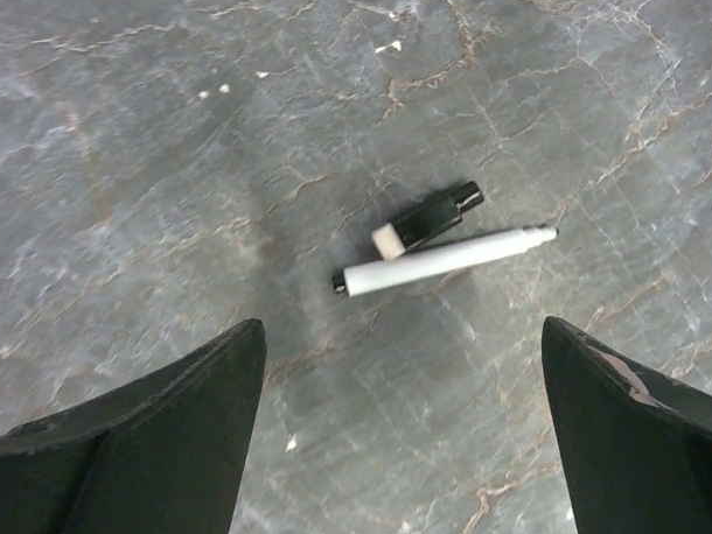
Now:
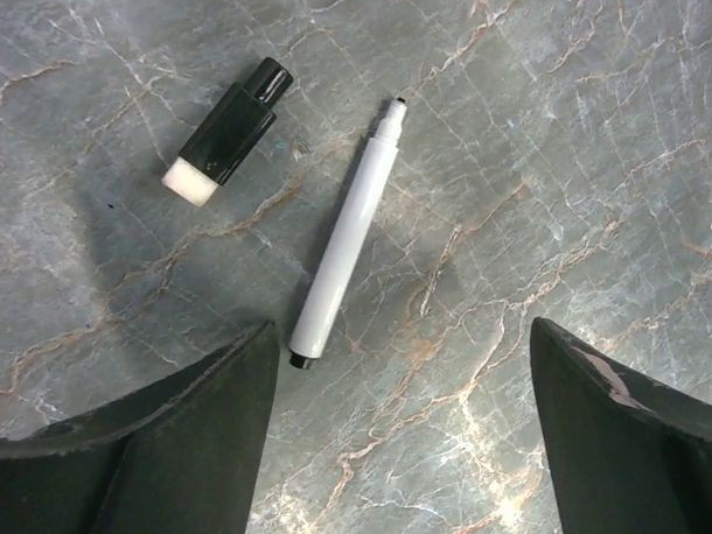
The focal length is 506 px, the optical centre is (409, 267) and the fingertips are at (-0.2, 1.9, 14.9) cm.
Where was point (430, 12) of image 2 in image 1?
[590, 139]
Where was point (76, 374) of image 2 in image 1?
[303, 383]
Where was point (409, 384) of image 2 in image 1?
[545, 438]
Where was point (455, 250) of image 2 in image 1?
[596, 328]
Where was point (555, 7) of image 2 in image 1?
[700, 135]
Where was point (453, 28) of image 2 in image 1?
[609, 151]
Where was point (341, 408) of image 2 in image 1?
[485, 448]
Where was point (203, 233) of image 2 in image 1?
[403, 293]
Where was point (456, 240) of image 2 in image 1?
[598, 320]
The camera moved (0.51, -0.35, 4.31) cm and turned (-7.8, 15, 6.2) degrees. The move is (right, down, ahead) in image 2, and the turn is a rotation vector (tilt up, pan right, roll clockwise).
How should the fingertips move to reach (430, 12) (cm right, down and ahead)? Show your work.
In image 1: (590, 139)
Lens distortion: small
Without the rotation = (590, 139) rotated by (7.8, -15, -6.2) degrees = (437, 60)
Disparity in y = 60 - 12 = 48 px
Pixels from centre = 60 - 267 = -207 px
Depth = (focal length * move down - pixels from centre * move ahead) / disparity = (506 * (-0.35) - (-207) * 4.31) / 48 = (-177.1 - (-892.17)) / 48 = 715.07 / 48 = 14.9 cm
Right of the camera = (x - centre x) * depth / focal length = (430 - 409) * 14.9 / 506 = 0.6 cm
Down from the camera = (y - centre y) * depth / focal length = (12 - 267) * 14.9 / 506 = -7.5 cm
From the fingertips = (right, down, depth) - fingertips = (0.6, -7.5, 14.9) - (-0.2, 1.9, 14.9) = (0.8, -9.4, 0.0) cm
Between the fingers? no
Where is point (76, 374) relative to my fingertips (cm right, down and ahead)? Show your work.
In image 1: (303, 383)
Lens distortion: small
Without the rotation = (303, 383) rotated by (7.8, -15, -6.2) degrees = (169, 338)
Disparity in x = 169 - 76 = 93 px
Pixels from centre = 169 - 409 = -240 px
Depth = (focal length * move right - pixels from centre * move ahead) / disparity = (506 * 0.51 - (-240) * 4.31) / 93 = (258.06 - (-1034.4)) / 93 = 1292.46 / 93 = 13.9 cm
Right of the camera = (x - centre x) * depth / focal length = (76 - 409) * 13.9 / 506 = -9.1 cm
Down from the camera = (y - centre y) * depth / focal length = (374 - 267) * 13.9 / 506 = 2.9 cm
From the fingertips = (right, down, depth) - fingertips = (-9.1, 2.9, 13.9) - (-0.2, 1.9, 14.9) = (-8.9, 1.0, -1.0) cm
Between the fingers? no
